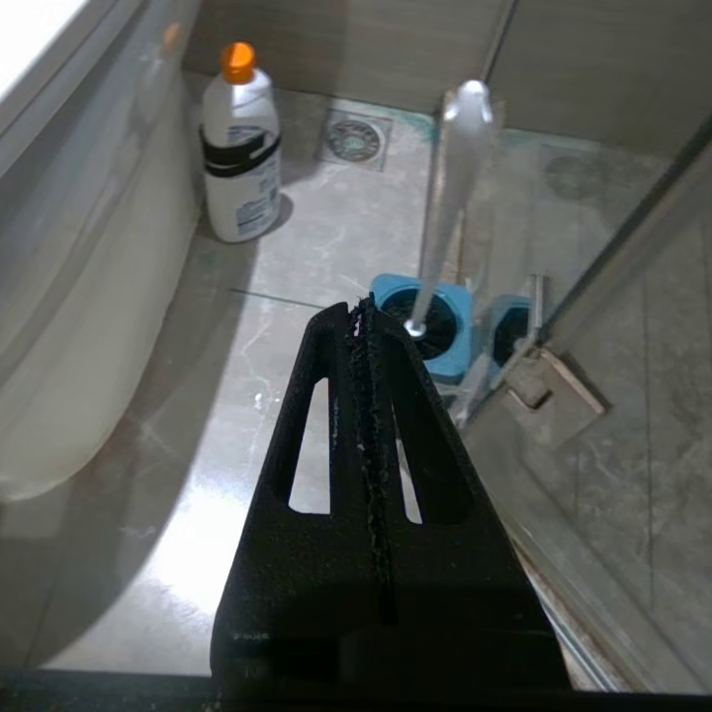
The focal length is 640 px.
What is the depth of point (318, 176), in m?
0.856
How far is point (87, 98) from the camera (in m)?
0.378
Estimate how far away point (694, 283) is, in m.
0.293
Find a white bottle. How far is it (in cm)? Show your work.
Location: (242, 148)
Opposite edges: (201, 146), (280, 138)
Span in pixels = √((280 − 201)² + (146 − 138)²) = 79 px
Actual span ≈ 8.6 cm
Distance from the camera = focal length × actual span / span in pixels = 640 × 8.6 / 79 = 69.7 cm
